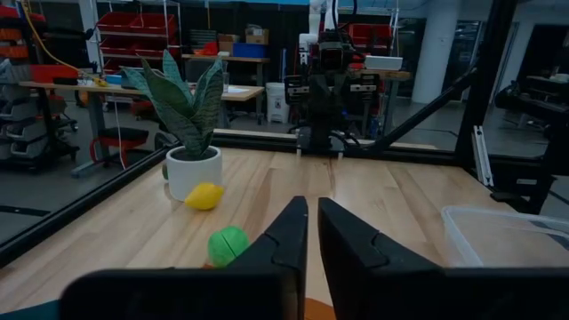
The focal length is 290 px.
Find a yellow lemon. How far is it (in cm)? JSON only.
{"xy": [205, 196], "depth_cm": 45.4}
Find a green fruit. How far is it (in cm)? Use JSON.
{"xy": [228, 244], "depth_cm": 32.6}
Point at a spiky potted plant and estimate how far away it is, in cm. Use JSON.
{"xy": [188, 107], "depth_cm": 43.9}
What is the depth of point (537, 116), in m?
0.745
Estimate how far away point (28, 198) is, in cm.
217.6
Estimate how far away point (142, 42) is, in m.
4.437
